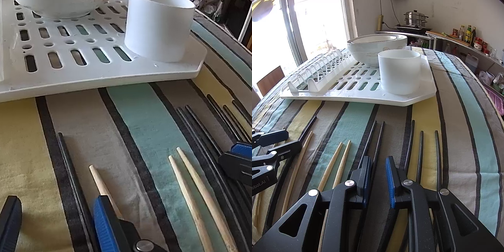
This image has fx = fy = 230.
1. Camera distance of the black chopstick @ [67, 161]?
(A) 284mm
(B) 142mm
(C) 568mm
(B)
2. how far away is the drying rack @ [24, 93] from the camera in this shot
(A) 81mm
(B) 156mm
(B)
3. Answer this for the image: the spot at [18, 124] closer to the camera than the white cup @ [160, 25]?
(A) No
(B) Yes
(B)
4. Check whether the distance from the camera to the spot at [80, 23] exceeds 400mm.
(A) No
(B) Yes
(A)
5. At what distance from the camera does the spot at [229, 165] appear?
(A) 83mm
(B) 162mm
(B)
6. What distance separates the spot at [66, 101] from the camera?
(A) 110mm
(B) 177mm
(C) 286mm
(D) 460mm
(B)
7. Give the depth of the spot at [227, 149] relative to the camera.
(A) 53mm
(B) 100mm
(C) 188mm
(D) 353mm
(C)
